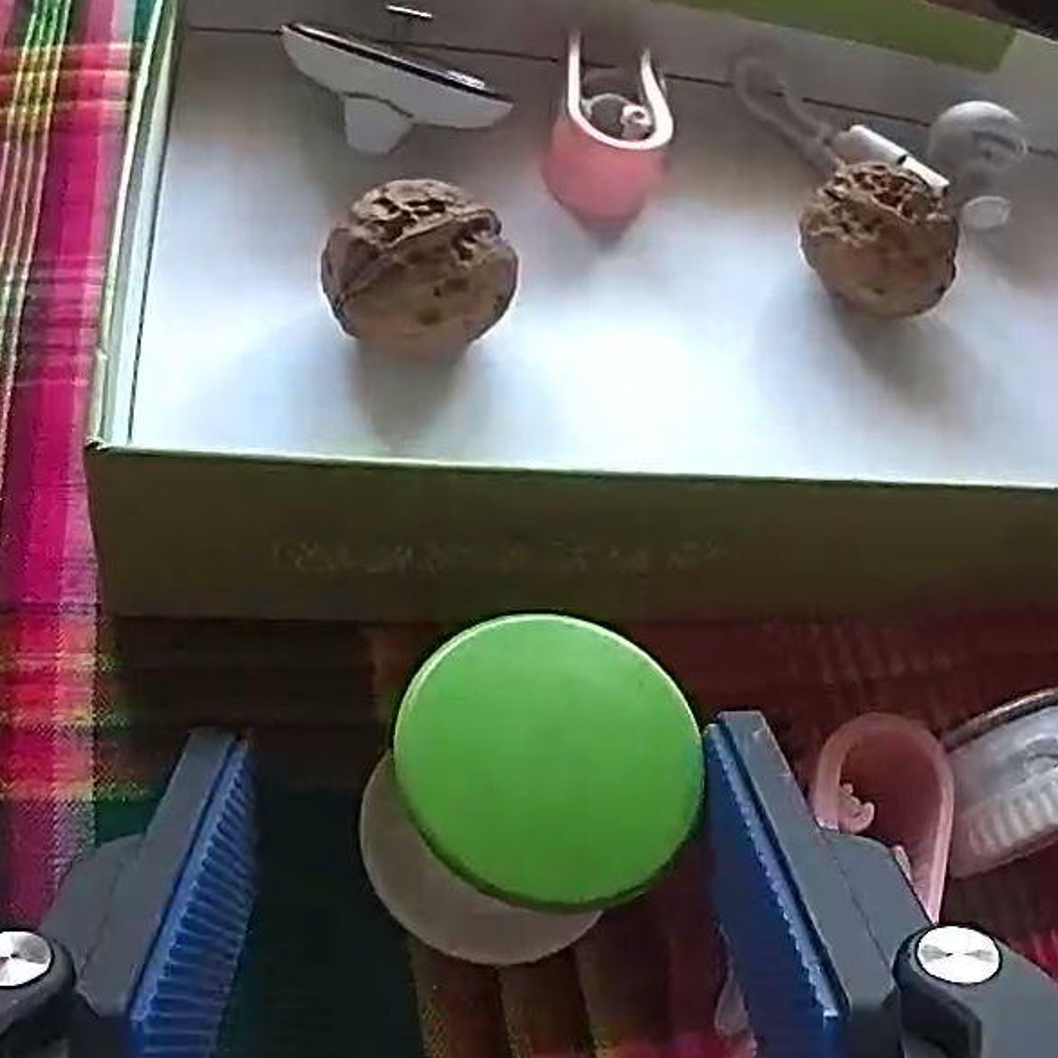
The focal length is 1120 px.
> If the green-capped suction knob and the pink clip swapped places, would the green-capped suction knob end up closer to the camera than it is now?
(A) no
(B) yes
(A)
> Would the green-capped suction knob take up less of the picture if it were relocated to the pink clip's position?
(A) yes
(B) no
(A)
